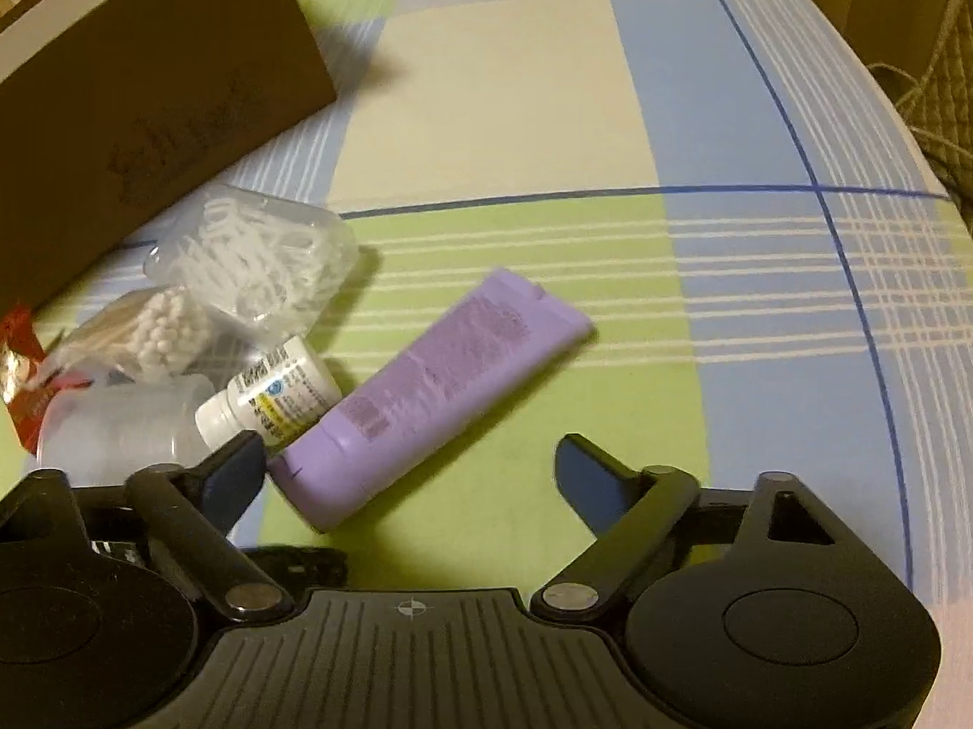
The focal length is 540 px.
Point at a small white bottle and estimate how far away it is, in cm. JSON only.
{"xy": [275, 390], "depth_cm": 17.3}
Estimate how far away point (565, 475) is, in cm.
12.5
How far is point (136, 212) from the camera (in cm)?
26.6
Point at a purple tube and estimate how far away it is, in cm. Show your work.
Position in the image: (427, 396)
Endpoints: (397, 356), (458, 435)
Span in the image = √((458 - 397)² + (435 - 356)²) = 100 px
Physical span ≈ 3.2 cm
Depth = focal length × physical span / span in the image = 540 × 3.2 / 100 = 17.3 cm
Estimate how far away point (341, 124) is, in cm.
27.4
